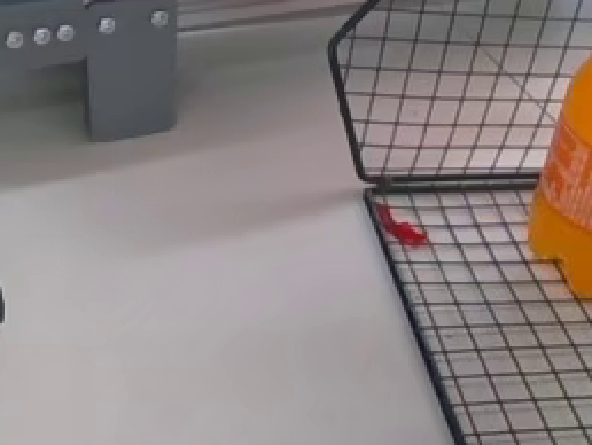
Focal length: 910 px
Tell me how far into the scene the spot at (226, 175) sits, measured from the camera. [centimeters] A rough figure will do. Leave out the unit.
41
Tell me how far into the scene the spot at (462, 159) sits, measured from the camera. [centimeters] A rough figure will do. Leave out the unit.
43
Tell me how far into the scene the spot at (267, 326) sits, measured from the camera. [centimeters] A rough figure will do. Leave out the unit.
33
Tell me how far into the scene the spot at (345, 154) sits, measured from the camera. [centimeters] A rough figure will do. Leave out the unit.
43
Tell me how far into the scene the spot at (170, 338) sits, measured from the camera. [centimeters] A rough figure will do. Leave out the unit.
32
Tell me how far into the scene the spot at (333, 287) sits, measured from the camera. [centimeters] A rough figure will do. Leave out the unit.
35
